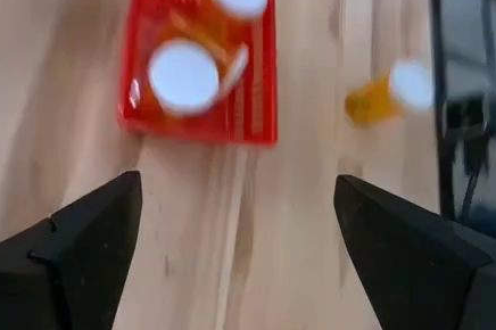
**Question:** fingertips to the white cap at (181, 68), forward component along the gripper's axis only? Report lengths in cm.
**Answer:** 13.9 cm.

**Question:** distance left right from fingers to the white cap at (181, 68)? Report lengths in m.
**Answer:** 0.029 m to the left.

